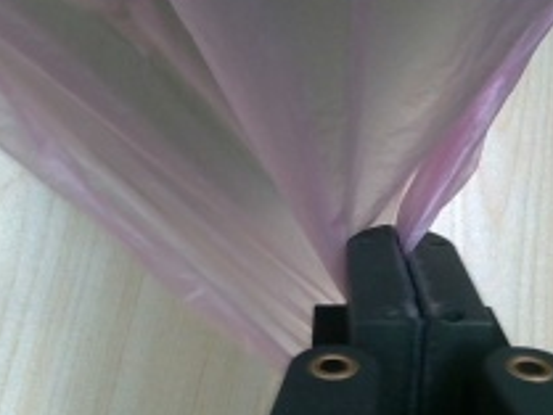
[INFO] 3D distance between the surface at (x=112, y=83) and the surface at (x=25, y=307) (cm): 7.9
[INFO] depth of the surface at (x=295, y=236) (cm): 18.4
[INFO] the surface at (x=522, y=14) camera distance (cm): 12.5
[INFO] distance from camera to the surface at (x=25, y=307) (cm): 18.8
